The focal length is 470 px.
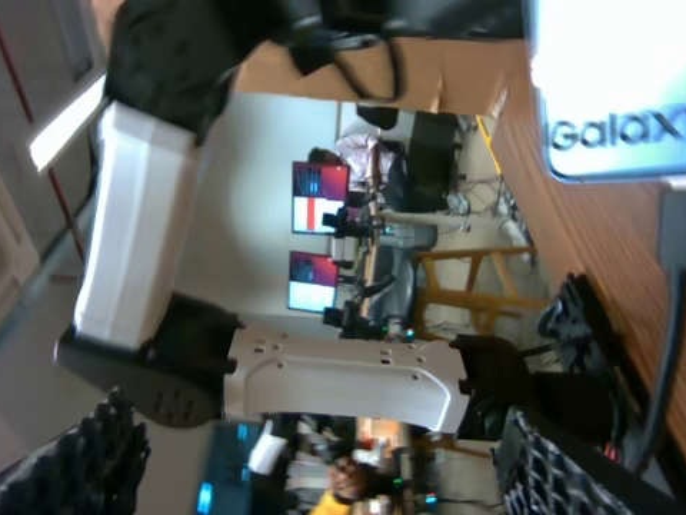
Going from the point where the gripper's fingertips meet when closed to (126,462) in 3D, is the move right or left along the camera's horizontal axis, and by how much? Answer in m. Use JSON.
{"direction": "left", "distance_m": 0.037}

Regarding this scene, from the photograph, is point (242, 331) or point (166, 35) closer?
point (166, 35)

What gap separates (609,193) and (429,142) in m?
3.314

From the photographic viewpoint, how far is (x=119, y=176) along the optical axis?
0.879ft

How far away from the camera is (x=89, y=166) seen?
11.950 ft

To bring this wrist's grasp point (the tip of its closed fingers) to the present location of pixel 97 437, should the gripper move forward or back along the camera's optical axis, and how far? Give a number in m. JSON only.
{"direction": "back", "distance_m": 0.021}

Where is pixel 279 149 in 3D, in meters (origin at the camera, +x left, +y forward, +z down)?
(0.535, 3.881, -0.906)

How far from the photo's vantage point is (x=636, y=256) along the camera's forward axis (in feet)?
1.390

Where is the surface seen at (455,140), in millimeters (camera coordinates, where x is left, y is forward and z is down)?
(-881, 3666, -917)

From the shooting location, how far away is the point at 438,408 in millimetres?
375

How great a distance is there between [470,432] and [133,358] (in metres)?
0.269

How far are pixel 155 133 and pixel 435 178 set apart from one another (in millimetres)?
3556

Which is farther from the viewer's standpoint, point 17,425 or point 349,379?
point 17,425

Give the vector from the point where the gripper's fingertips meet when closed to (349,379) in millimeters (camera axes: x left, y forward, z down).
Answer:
(-8, 278, 64)

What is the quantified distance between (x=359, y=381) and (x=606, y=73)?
0.964 feet

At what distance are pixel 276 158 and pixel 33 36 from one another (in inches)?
72.50

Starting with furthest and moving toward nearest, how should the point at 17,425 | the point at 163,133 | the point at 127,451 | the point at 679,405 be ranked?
the point at 17,425, the point at 679,405, the point at 163,133, the point at 127,451

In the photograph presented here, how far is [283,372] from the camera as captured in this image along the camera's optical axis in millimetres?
367

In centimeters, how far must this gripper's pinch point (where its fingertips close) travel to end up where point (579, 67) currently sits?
11.9

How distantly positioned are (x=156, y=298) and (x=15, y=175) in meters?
3.462

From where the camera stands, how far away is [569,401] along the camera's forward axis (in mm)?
394

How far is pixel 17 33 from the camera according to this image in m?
2.760

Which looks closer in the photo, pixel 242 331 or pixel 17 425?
pixel 242 331

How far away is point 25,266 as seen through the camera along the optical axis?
2.681 meters

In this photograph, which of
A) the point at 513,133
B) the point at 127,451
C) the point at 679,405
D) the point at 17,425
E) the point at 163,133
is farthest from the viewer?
the point at 17,425

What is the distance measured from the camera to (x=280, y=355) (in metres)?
0.372

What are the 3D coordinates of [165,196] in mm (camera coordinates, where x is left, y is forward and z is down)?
(107, 275, -37)
